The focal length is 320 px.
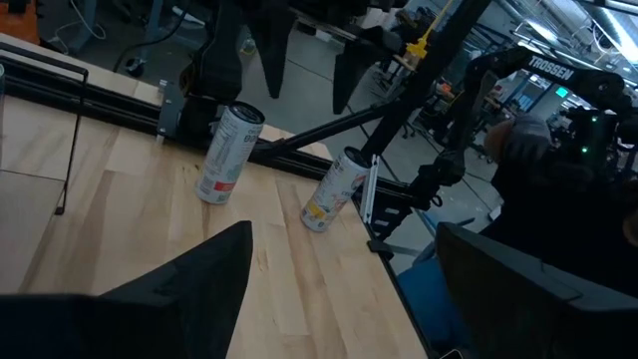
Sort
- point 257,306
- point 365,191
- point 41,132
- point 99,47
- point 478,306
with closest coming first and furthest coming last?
point 478,306 → point 257,306 → point 41,132 → point 365,191 → point 99,47

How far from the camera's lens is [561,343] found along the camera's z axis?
6.1 cm

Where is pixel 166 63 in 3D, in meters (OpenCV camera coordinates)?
(-1.319, -1.023, 2.743)

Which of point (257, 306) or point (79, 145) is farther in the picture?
point (79, 145)

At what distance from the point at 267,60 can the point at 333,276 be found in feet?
1.16

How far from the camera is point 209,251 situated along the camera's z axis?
0.08 metres

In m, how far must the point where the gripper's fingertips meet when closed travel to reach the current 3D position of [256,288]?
0.35

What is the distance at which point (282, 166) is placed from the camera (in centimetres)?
68.9

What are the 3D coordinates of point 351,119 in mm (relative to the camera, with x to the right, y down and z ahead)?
(61, -129, 656)

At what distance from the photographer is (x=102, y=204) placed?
406 millimetres

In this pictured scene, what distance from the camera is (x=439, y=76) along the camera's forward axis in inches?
24.82

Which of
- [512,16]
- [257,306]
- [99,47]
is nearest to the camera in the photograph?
[257,306]

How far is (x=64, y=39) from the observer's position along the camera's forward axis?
7.295ft

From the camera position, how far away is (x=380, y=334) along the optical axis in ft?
1.56

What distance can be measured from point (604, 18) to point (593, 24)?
0.398ft

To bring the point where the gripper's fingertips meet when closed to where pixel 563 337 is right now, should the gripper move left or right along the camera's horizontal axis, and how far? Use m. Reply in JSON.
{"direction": "right", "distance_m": 0.036}

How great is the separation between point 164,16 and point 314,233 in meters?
3.05

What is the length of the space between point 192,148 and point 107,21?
312.3 cm

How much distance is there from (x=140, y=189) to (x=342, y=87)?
0.32m

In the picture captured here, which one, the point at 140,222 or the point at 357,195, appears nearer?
the point at 140,222

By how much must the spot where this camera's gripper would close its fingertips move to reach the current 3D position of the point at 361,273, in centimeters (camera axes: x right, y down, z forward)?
(6.0, 13.9, 45.1)

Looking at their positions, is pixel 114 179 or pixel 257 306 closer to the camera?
pixel 257 306

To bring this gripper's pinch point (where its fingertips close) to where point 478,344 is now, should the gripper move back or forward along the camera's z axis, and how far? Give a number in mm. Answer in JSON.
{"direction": "back", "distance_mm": 24}

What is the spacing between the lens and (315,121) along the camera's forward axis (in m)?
3.46

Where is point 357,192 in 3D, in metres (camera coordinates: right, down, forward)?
(0.085, 0.024, 0.760)

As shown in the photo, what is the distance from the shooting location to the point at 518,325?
2.80 inches

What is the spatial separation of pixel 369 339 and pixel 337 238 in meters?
0.19
